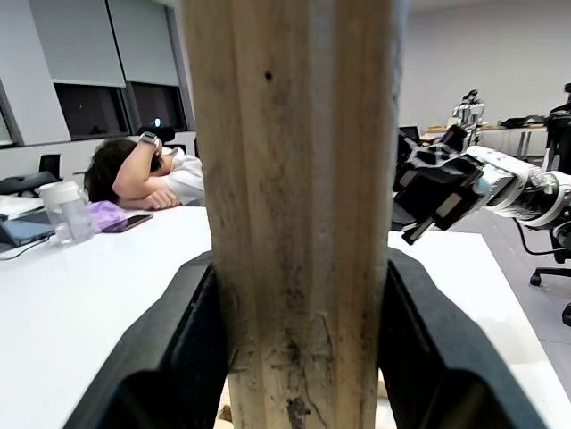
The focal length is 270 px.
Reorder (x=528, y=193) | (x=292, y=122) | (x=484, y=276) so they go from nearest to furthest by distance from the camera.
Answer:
(x=292, y=122) → (x=528, y=193) → (x=484, y=276)

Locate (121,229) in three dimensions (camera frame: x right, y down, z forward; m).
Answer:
(-0.501, -0.007, 0.791)

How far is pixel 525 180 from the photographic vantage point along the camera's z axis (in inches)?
11.92

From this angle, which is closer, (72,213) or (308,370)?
(308,370)

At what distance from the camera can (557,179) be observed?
326 millimetres

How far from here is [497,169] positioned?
289mm

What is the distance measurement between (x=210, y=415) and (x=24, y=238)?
38.23 inches

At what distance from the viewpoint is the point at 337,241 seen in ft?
0.21

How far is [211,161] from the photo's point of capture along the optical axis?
6.4cm

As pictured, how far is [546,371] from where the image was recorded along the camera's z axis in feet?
0.93

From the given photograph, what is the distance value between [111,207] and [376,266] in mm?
942

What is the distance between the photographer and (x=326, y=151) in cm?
6.1

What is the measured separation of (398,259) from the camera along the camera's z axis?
7.3cm

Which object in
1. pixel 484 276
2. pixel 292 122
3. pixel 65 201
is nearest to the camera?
pixel 292 122

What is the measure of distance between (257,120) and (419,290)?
0.176ft

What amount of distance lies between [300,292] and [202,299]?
24 millimetres

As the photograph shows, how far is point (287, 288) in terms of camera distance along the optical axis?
0.07 meters

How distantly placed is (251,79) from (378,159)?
0.03 meters

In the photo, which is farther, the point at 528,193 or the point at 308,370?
the point at 528,193

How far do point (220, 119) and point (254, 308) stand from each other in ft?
0.16

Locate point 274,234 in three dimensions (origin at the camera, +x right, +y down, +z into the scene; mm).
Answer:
(-5, 1, 67)

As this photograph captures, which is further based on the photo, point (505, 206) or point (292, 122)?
point (505, 206)

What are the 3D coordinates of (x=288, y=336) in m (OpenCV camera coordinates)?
(-0.001, 0.029, 0.074)
